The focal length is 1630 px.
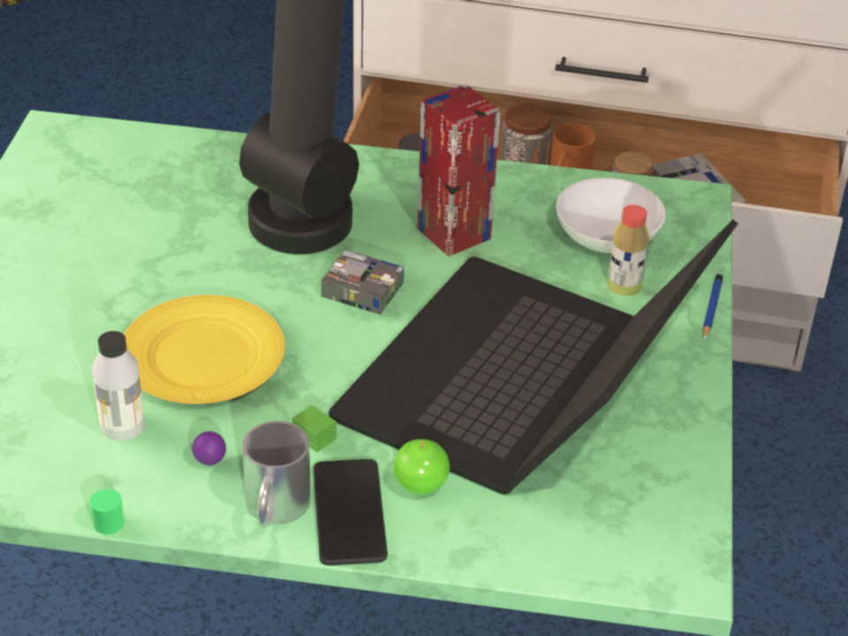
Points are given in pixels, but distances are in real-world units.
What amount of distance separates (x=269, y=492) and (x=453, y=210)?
50.9cm

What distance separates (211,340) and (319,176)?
0.248 meters

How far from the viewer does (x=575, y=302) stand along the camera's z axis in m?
2.013

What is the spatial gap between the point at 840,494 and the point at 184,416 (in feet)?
4.465

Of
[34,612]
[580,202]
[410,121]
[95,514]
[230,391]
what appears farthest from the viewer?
[410,121]

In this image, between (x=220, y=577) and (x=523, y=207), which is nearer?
(x=523, y=207)

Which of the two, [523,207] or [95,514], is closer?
[95,514]

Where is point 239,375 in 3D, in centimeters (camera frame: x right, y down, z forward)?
(-21.5, 6.7, 190.1)

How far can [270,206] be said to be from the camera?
2.100 meters

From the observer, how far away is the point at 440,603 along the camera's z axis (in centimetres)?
257.1

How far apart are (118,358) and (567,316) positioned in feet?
1.823

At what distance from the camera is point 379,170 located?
88.07 inches

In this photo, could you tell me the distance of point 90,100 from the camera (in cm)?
364.1

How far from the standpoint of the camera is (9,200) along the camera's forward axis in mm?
2158

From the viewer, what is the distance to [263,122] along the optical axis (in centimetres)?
205.7

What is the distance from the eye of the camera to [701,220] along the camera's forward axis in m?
2.171

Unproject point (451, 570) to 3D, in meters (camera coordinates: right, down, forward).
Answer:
(0.029, 0.261, 1.692)
